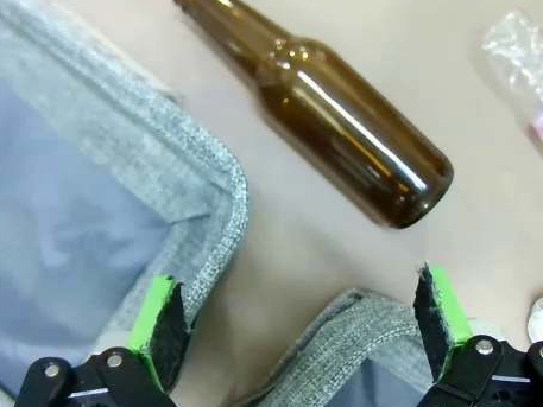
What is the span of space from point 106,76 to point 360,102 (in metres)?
0.13

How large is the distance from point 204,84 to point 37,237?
14.2 centimetres

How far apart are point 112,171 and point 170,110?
0.304 ft

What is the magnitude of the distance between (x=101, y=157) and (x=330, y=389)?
0.656ft

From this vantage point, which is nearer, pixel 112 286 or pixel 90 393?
pixel 90 393

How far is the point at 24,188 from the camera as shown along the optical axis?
24.0cm

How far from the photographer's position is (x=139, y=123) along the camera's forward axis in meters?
0.23

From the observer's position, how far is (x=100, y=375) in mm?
93

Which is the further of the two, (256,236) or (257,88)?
(256,236)

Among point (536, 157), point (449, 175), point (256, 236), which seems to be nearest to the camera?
point (449, 175)

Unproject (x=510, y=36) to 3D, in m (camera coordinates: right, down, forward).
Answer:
(0.169, -0.117, 0.257)

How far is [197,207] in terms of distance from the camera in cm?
24.3

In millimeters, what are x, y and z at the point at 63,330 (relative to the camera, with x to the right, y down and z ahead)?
(-128, 79, 237)

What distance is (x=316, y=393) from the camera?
251 millimetres

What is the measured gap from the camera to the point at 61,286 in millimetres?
239

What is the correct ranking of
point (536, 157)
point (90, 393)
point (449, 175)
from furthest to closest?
point (536, 157) > point (449, 175) > point (90, 393)

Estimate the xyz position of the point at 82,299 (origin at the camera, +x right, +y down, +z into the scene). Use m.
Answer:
(-0.114, 0.059, 0.240)

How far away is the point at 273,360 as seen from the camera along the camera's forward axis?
0.26 metres

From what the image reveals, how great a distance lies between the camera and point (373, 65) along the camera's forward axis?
276mm

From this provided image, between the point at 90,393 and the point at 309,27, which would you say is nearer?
the point at 90,393

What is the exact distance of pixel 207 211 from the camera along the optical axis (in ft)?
0.80

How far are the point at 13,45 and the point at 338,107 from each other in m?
0.21

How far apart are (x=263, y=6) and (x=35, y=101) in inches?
6.38
